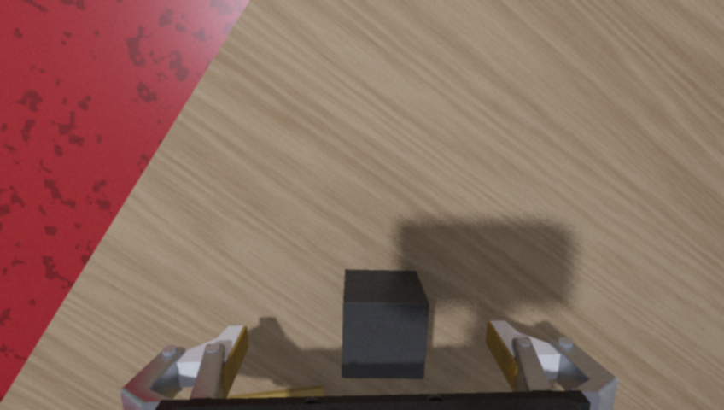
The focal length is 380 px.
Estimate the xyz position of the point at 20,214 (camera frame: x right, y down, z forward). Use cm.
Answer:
(-15.1, 0.4, 16.8)

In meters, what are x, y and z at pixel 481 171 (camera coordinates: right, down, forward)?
(0.052, -0.015, 0.166)

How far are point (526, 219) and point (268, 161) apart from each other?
4.63 inches

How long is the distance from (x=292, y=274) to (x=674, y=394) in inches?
8.00

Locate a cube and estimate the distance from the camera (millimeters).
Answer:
(383,325), 146 millimeters

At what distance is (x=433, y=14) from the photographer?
0.15 m

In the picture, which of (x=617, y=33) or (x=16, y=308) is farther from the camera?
(x=16, y=308)

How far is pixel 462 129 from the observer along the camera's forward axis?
16.2cm

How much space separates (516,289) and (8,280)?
0.24 m

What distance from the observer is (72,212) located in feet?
0.55

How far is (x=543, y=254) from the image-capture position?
0.576 feet

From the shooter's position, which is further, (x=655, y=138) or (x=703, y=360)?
(x=703, y=360)

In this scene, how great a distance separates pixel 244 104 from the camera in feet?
0.52

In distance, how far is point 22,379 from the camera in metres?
0.18

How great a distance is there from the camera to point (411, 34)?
154 mm

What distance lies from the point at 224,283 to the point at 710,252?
22.6cm

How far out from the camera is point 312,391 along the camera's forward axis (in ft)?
0.61
